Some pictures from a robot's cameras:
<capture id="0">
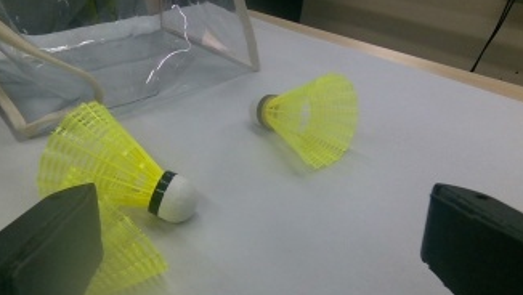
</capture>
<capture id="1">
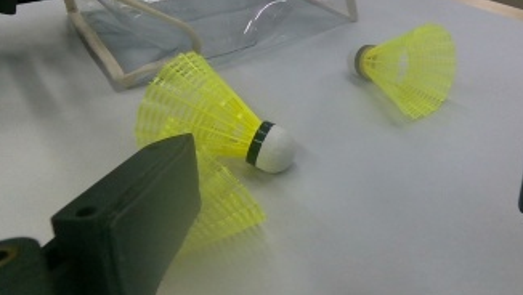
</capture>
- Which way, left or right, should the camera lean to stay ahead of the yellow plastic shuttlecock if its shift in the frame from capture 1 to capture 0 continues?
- Left.
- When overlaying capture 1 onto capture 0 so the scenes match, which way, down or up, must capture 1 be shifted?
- Down.
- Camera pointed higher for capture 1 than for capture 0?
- No.
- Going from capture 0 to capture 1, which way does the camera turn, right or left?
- Left.
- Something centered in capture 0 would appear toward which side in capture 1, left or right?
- Right.
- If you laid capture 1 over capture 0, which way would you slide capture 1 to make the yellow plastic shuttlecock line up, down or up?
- Down.
